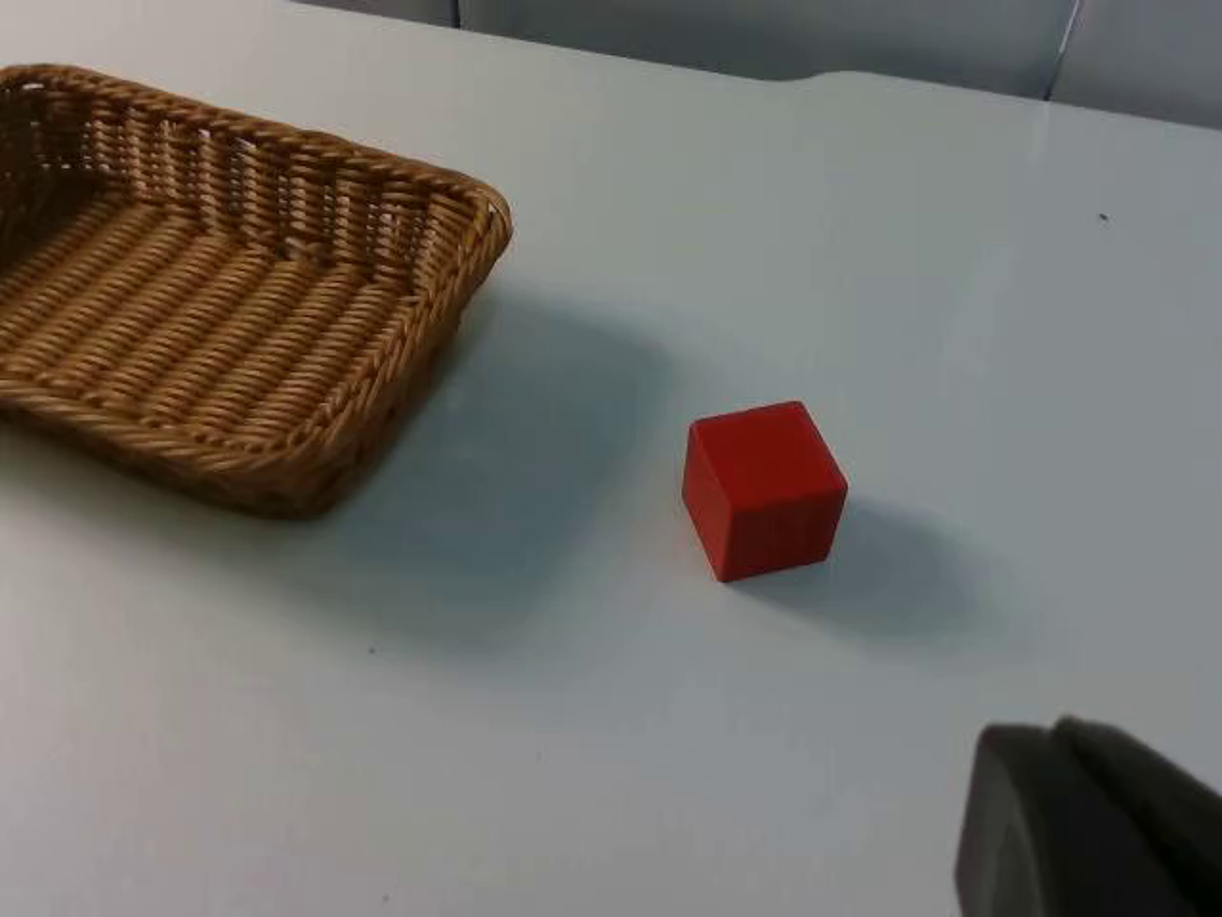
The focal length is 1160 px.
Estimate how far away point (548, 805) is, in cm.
41.8
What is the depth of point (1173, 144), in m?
0.706
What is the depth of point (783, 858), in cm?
40.7
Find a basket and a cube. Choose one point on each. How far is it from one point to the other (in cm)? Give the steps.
Basket: at (231, 287), depth ≈ 57.9 cm
Cube: at (764, 490), depth ≈ 45.0 cm
Gap across the image ≈ 26.7 cm
Depth gap = 57.9 - 45.0 = 12.9 cm
Total distance = √(gap across the image² + depth gap²) = √(26.7² + 12.9²) = 29.7 cm
